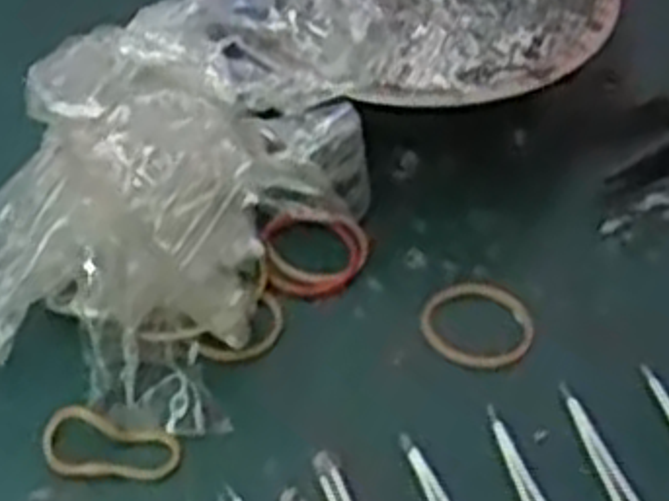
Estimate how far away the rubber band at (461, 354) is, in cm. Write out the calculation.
Edge pixels: (419, 325), (534, 325)
True size ~ 3.1 cm
Apparent size = 534 - 419 = 115 px
Focal length ~ 1350 px
Depth = focal length * true size / apparent size = 1350 * 3.1 / 115 = 36.4 cm
